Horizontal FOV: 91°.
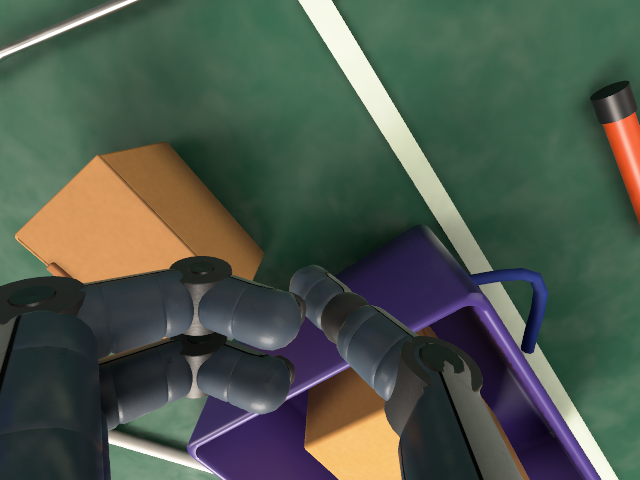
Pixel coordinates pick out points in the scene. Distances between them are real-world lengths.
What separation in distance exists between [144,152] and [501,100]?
11.59 inches

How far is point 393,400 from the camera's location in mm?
82

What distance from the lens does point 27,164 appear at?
298 millimetres

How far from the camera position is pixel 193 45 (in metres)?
0.257

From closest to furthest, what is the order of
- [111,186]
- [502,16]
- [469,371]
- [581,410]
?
1. [469,371]
2. [111,186]
3. [502,16]
4. [581,410]

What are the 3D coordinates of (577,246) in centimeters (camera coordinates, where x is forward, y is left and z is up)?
(31.5, -25.7, -0.6)

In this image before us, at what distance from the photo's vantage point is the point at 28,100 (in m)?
0.276

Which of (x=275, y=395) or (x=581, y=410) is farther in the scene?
(x=581, y=410)

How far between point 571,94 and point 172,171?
0.339 metres

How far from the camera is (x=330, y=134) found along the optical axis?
11.03 inches

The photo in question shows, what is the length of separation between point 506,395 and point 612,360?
12.6cm

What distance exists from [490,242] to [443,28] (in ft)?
0.643

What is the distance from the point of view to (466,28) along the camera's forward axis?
0.810 ft

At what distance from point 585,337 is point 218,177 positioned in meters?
0.435

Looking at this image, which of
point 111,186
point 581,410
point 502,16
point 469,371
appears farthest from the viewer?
point 581,410

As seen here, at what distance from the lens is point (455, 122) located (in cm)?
27.3

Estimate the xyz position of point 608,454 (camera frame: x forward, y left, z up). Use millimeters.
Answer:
(431, -394, -293)

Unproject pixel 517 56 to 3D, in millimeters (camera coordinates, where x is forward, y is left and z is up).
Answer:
(253, -158, 147)

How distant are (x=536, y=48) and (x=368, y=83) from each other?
134mm

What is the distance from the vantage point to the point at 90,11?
9.23 inches

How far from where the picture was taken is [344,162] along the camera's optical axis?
0.289 metres

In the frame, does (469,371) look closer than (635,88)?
Yes
